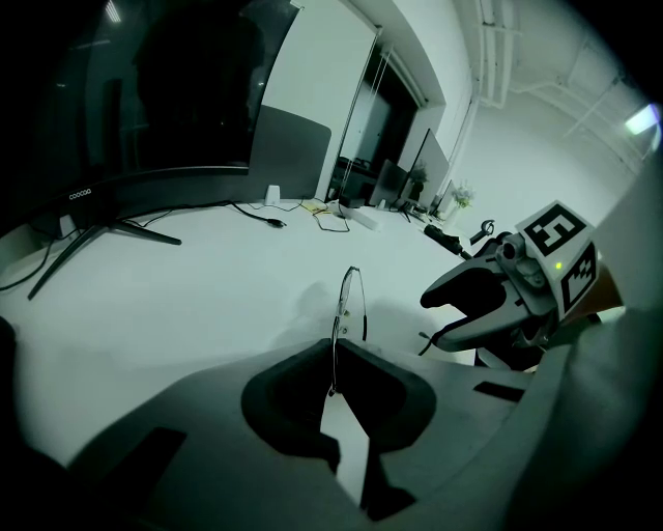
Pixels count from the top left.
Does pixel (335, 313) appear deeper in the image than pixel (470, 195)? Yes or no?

No.

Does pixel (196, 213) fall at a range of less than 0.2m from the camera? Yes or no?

No.

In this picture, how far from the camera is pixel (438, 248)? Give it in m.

Maybe 0.616m.

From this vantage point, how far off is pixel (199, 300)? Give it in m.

Maybe 0.156m.

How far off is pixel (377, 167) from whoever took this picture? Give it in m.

About 1.306m from the camera.

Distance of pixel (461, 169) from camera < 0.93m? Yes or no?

No.

